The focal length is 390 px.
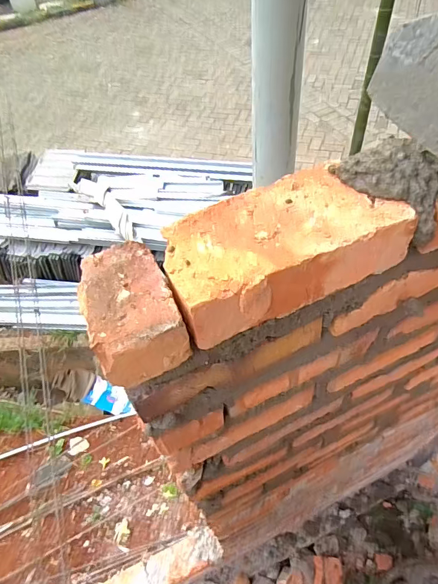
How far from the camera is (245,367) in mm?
287

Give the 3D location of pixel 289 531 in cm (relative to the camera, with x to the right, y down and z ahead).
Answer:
(21.1, 71.1, 116.1)

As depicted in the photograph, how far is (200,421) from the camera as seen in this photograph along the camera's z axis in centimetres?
31.5

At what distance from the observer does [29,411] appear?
7.002 ft

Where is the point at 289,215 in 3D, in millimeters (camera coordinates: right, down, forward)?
(46, -50, 256)

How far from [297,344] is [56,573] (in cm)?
173.3

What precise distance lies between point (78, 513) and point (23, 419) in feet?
2.12

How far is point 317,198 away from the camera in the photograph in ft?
0.87

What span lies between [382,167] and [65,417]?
7.583 feet

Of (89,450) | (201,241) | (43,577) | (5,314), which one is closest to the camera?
(201,241)

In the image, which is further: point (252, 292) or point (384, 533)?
point (384, 533)

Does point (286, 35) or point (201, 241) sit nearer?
point (201, 241)

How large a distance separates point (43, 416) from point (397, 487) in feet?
5.85

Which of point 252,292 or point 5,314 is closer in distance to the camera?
point 252,292

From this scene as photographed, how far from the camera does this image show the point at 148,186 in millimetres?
2403

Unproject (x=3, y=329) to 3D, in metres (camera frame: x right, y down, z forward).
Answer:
(-1.307, 0.229, 2.372)

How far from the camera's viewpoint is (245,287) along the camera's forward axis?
0.717 feet

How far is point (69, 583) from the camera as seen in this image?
1.48 metres

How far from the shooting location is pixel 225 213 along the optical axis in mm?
264

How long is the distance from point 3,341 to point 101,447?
0.94 metres

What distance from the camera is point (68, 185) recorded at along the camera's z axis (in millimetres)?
2470

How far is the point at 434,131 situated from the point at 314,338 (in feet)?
0.52

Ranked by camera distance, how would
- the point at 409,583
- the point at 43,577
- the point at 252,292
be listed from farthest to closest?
the point at 43,577 → the point at 409,583 → the point at 252,292
